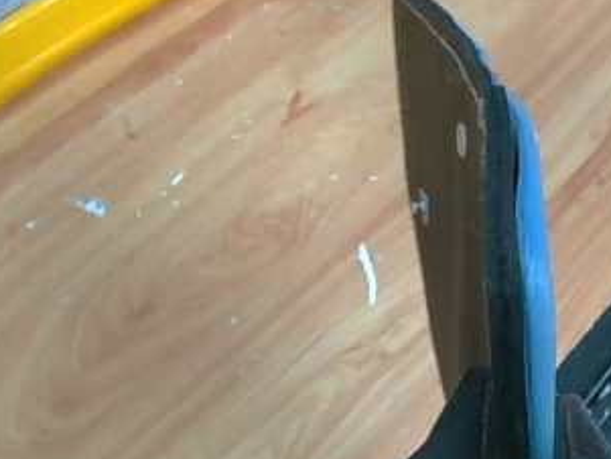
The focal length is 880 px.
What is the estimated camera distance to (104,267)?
456 mm

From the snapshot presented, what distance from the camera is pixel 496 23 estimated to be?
0.540 metres

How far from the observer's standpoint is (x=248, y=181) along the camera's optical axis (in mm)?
482

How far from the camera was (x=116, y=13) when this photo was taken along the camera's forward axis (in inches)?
18.43

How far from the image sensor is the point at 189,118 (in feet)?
1.604

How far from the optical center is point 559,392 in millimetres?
466

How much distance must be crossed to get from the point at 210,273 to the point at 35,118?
0.365 ft

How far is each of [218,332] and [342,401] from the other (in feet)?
0.227

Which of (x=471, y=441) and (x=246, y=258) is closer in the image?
(x=471, y=441)

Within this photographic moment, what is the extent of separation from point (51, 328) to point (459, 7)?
0.291 metres

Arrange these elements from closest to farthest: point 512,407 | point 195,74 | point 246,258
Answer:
point 512,407
point 246,258
point 195,74

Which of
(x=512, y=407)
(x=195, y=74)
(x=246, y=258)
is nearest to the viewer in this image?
(x=512, y=407)

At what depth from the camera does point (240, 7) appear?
51.6cm

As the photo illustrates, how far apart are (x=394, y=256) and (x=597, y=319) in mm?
123

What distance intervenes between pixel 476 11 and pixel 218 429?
0.952ft

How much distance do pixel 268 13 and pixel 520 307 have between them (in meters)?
0.436

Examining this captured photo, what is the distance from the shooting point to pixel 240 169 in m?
0.483

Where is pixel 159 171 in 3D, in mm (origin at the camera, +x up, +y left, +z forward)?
(28, 69, 477)

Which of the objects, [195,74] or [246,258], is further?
[195,74]

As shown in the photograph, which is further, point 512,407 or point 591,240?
point 591,240

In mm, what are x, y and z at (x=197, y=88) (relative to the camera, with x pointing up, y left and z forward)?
(73, 52, 495)

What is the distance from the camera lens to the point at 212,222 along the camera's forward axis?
0.471m

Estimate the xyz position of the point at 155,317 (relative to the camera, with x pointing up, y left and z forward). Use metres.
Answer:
(-0.043, 0.069, 0.451)
